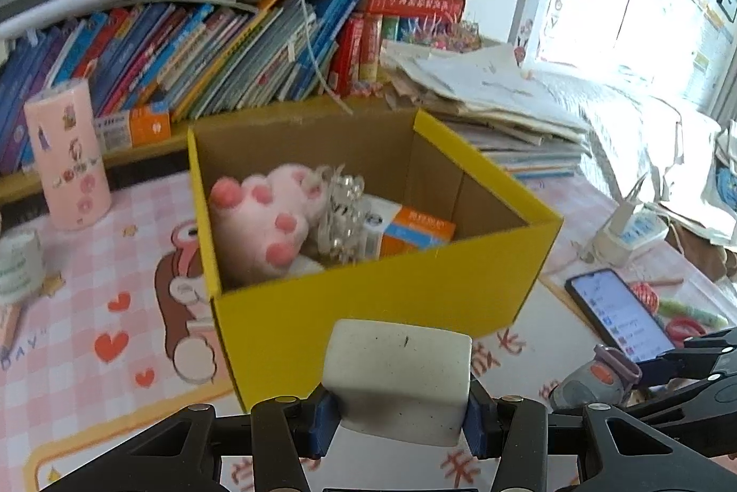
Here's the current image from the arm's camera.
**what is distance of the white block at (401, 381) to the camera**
approx. 12.1 cm

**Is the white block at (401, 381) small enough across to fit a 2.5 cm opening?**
no

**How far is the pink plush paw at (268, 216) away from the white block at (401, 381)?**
approx. 20.3 cm

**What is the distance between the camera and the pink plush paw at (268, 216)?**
approx. 27.9 cm

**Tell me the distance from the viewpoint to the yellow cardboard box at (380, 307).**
approx. 23.6 cm

